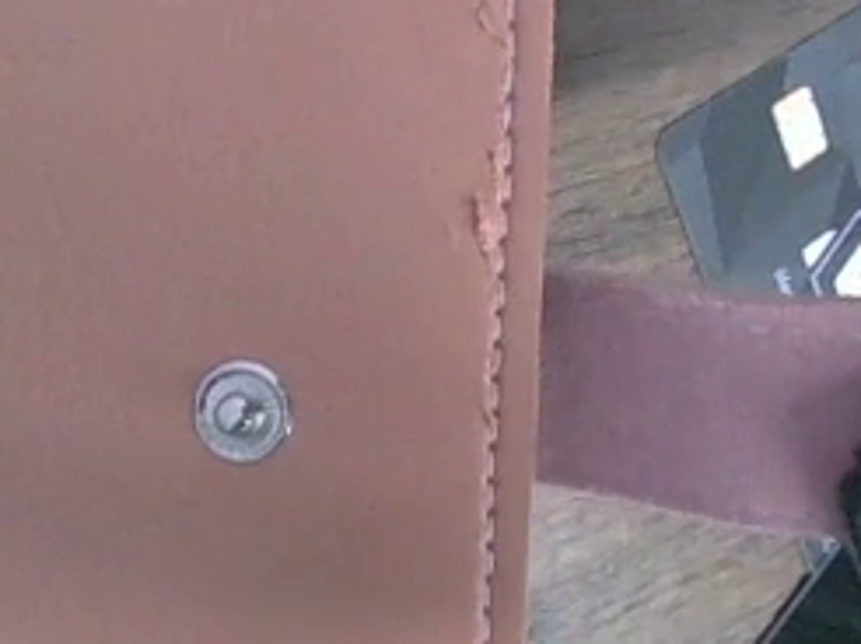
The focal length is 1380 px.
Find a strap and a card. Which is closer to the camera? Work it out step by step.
Strap: pixel (691, 400), depth ≈ 12.0 cm
Card: pixel (803, 176), depth ≈ 21.3 cm
Depths: 12.0 < 21.3
Closer: strap
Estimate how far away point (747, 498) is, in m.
0.118
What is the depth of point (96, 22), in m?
0.119
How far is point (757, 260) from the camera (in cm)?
21.0
